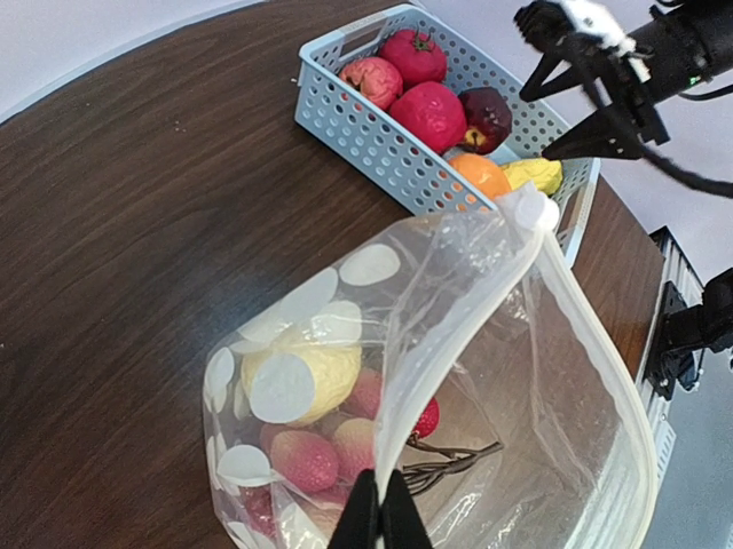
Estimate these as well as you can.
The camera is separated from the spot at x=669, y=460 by 38 centimeters.
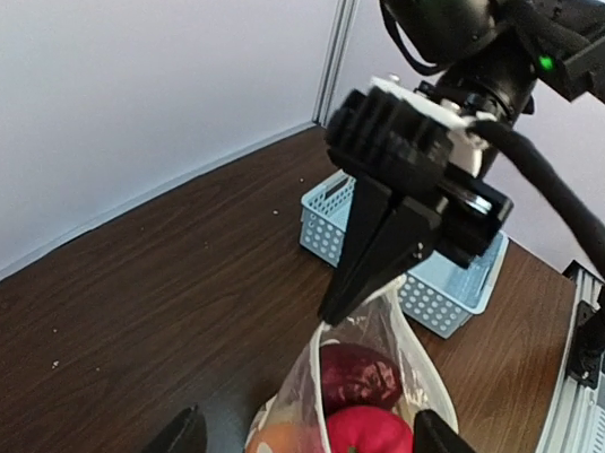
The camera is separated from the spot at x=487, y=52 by 19 centimeters.
